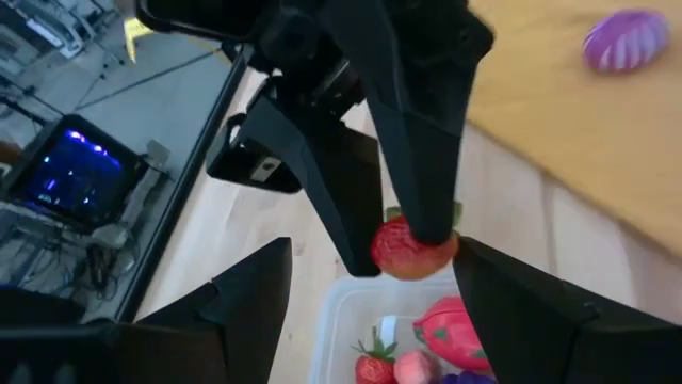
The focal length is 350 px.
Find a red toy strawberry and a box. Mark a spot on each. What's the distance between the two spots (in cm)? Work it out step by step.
Red toy strawberry: at (413, 248), depth ≈ 9.4 cm
Box: at (427, 341), depth ≈ 23.8 cm
Offset in the image plane ≈ 9.6 cm
Depth offset = 23.8 - 9.4 = 14.4 cm
Straight-line distance = √(offset in the image plane² + depth offset²) = √(9.6² + 14.4²) = 17.3 cm
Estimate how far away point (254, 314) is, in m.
0.074
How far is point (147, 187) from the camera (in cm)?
227.3
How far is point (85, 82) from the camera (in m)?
4.135
